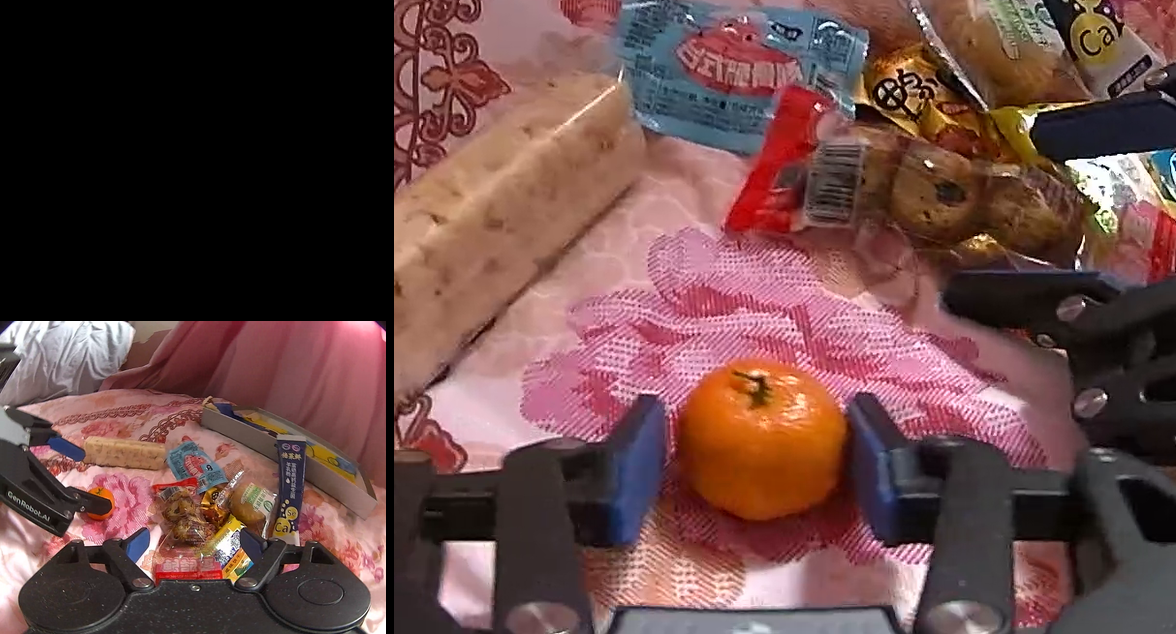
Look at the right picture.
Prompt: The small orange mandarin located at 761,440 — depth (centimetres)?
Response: 13.8 centimetres.

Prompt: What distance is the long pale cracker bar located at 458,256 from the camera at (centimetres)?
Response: 16.8 centimetres.

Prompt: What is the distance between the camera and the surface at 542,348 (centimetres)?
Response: 17.7 centimetres.

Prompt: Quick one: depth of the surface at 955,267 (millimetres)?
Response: 202 millimetres.

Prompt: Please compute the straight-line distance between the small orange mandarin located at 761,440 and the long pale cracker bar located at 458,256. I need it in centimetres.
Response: 9.1 centimetres.

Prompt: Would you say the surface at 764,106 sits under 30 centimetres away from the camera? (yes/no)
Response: Yes.

